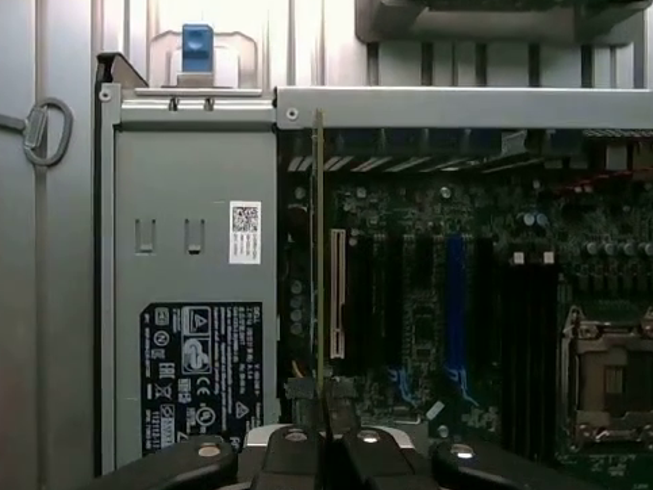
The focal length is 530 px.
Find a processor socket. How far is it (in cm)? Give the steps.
Location: (614, 374)
Opposite edges: (615, 322), (615, 443)
Span in the image = 443 − 322 = 121 px
True span ≈ 8.4 cm
Distance from the camera = focal length × true span / span in the image = 530 × 8.4 / 121 = 36.8 cm
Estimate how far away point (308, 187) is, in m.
0.365
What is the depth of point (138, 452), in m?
0.218
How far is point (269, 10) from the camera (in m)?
0.382
